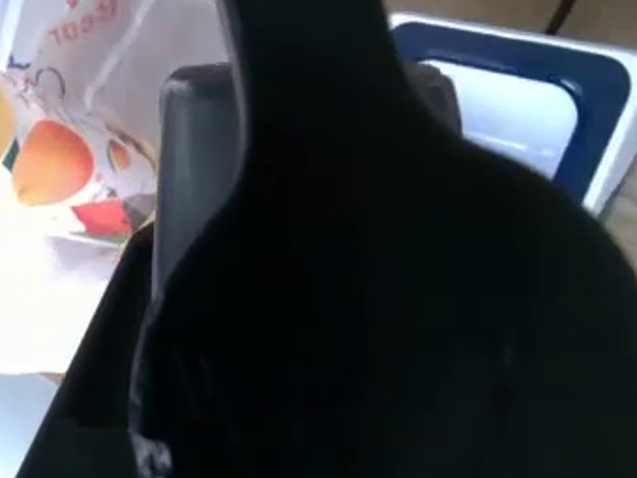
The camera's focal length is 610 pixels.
Ranking point column 109, row 89 and point column 589, row 4 by depth, the farther comes out as point column 109, row 89.
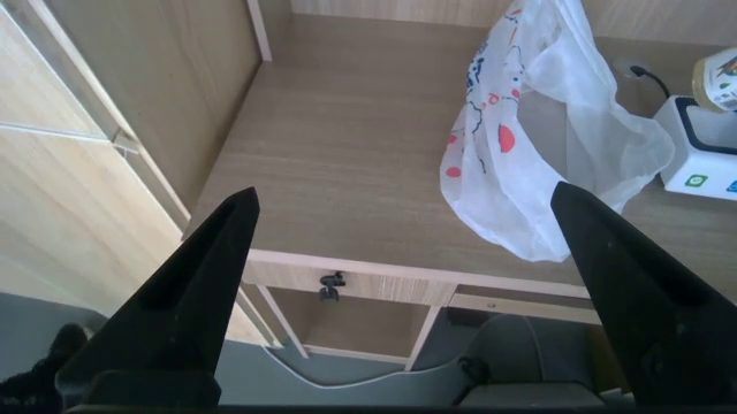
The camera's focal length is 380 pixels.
Ranking point column 69, row 260 and point column 410, row 214 by depth, the farther comes out as point column 69, row 260.
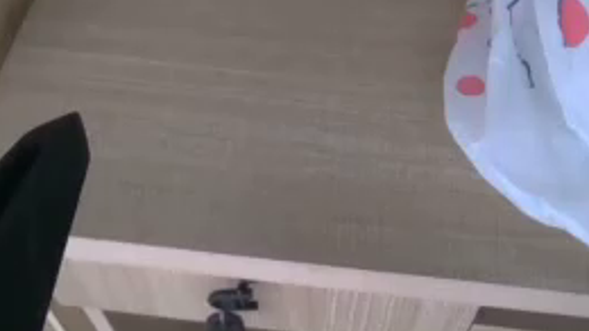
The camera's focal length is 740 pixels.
Ranking point column 415, row 289 and point column 415, row 3 by depth, the farther comes out as point column 415, row 3.
